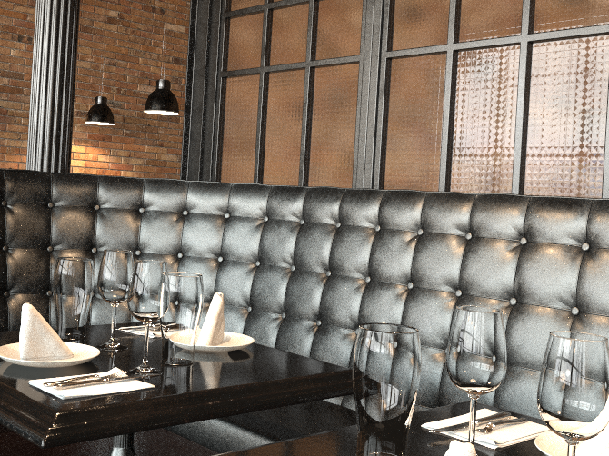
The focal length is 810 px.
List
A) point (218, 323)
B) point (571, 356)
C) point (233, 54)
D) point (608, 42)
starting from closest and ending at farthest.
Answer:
point (571, 356)
point (218, 323)
point (608, 42)
point (233, 54)

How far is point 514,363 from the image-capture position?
7.41ft

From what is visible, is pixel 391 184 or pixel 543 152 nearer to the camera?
pixel 543 152

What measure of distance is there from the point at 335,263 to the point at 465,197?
54 cm

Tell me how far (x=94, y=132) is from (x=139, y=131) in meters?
0.56

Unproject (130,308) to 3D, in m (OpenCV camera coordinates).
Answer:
(-0.38, 0.17, 1.73)

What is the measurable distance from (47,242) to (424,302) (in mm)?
1520

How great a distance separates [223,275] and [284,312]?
0.32 metres

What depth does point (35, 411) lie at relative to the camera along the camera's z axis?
144 cm

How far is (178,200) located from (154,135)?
5680 mm

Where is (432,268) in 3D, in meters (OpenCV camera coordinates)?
(0.39, 0.12, 2.50)

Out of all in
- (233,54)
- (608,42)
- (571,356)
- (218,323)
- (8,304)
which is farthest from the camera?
(233,54)

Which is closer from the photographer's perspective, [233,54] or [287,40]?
[287,40]

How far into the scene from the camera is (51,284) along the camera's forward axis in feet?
10.2

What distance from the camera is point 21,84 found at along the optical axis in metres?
7.62

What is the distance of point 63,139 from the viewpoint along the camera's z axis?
366 centimetres

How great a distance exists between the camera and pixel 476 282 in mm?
2384

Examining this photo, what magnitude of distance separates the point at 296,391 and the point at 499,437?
19.4 inches

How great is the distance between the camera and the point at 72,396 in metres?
1.51

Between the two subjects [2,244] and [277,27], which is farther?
[277,27]

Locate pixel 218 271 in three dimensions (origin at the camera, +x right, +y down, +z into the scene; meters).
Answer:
(-0.33, 0.17, 3.13)

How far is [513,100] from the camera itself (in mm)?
2875

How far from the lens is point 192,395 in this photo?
1610mm
